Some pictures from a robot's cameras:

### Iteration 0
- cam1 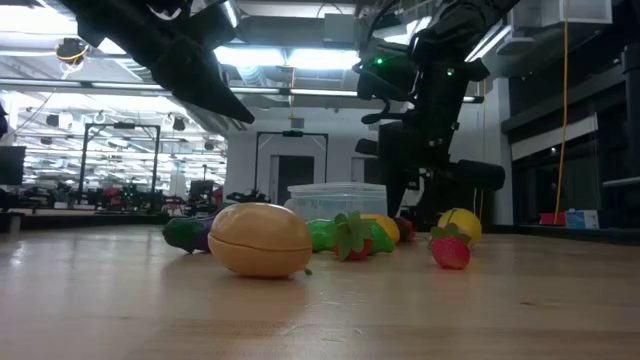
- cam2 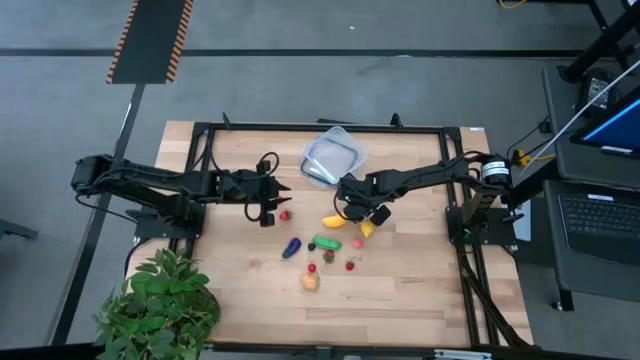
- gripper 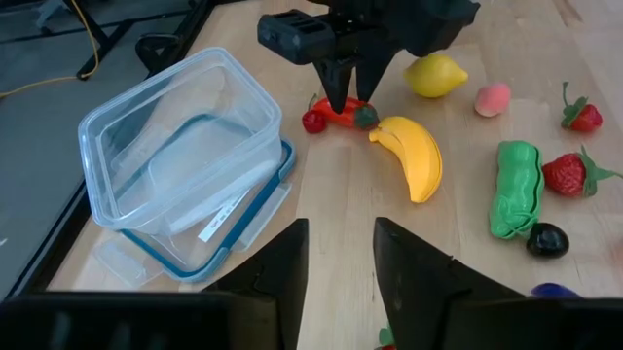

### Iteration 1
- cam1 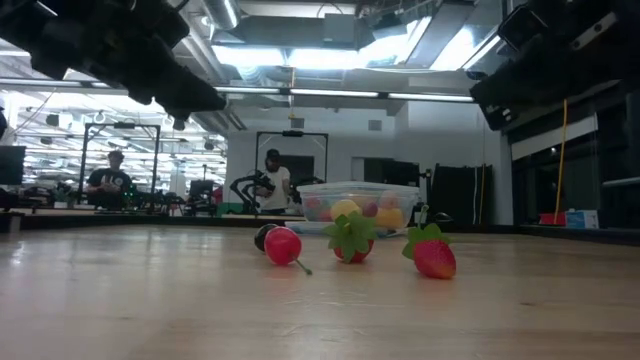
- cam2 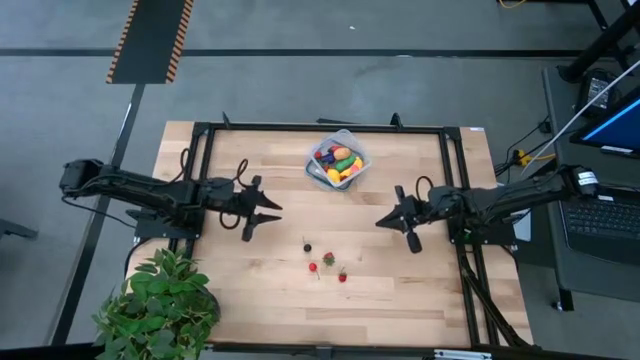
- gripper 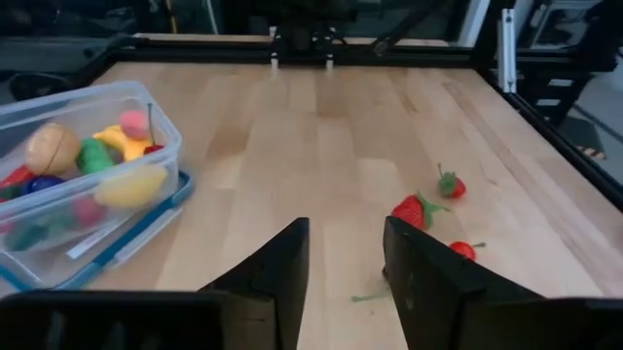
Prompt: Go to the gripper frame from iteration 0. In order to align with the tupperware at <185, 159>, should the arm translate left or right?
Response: left

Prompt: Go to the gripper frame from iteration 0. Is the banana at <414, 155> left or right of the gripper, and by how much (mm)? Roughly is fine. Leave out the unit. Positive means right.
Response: 75

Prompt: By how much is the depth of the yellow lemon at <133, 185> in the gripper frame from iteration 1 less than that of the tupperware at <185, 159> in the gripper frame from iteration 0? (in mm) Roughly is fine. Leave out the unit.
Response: 85

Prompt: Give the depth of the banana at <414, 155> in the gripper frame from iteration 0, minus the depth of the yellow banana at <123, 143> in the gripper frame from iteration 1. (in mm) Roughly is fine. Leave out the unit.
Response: -57

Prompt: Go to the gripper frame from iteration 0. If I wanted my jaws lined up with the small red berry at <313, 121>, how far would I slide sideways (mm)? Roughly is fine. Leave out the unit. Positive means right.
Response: -12

